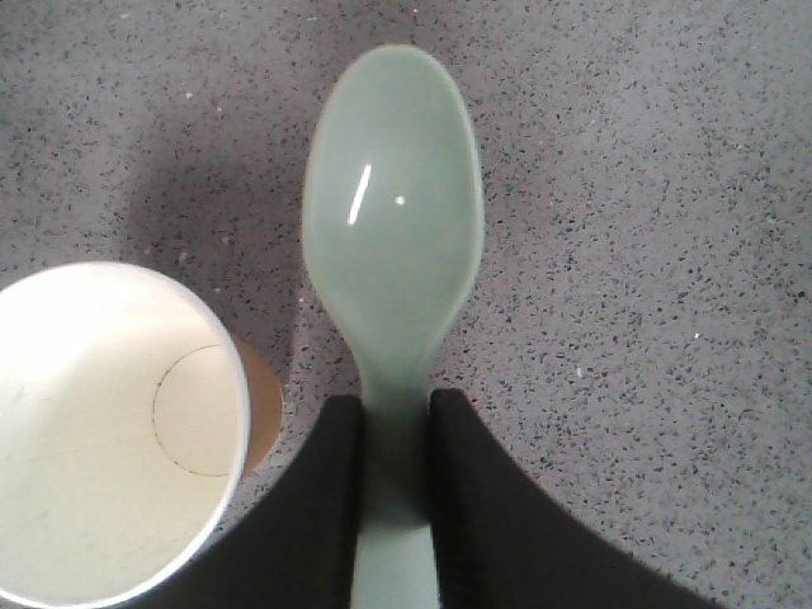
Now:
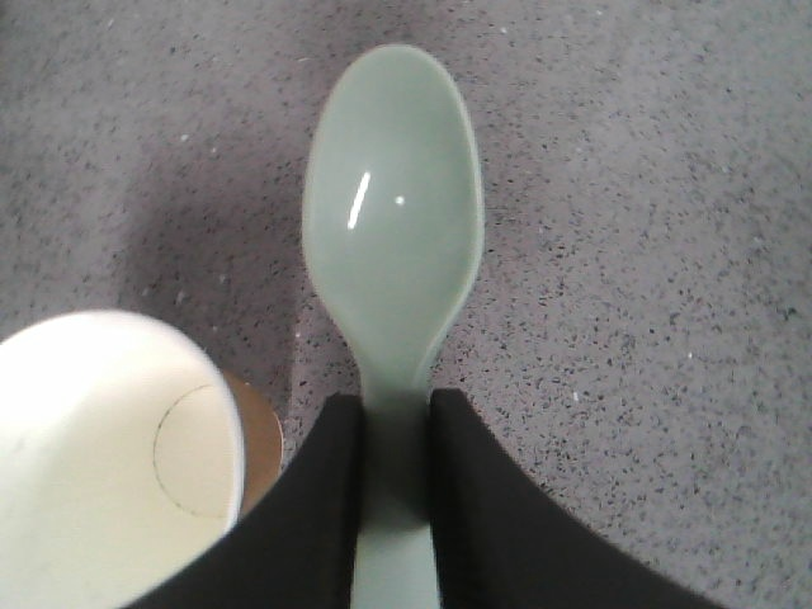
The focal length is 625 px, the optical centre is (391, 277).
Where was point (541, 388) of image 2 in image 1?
[544, 363]
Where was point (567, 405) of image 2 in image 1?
[570, 380]
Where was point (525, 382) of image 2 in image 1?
[529, 356]
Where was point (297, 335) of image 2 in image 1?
[300, 300]
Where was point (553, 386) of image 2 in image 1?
[557, 361]
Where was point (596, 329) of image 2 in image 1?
[604, 305]
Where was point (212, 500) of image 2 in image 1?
[210, 462]
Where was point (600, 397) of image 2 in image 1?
[604, 374]
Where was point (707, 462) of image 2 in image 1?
[708, 443]
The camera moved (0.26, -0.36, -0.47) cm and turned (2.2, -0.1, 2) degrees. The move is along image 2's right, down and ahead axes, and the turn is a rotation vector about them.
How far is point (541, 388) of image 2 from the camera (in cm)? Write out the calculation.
Same point in image 1: (544, 363)
Lens distortion: small
Corrected for the turn = (544, 363) rotated by (-2.2, 0.1, -2) degrees = (549, 382)
Parallax in x = 549 - 541 = 8 px, too small to triangulate
Depth ≈ 29.1 cm
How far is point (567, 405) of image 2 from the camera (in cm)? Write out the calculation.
Same point in image 1: (570, 380)
Lens distortion: small
Corrected for the turn = (570, 380) rotated by (-2.2, 0.1, -2) degrees = (576, 398)
Parallax in x = 576 - 567 = 9 px, too small to triangulate
Depth ≈ 28.9 cm
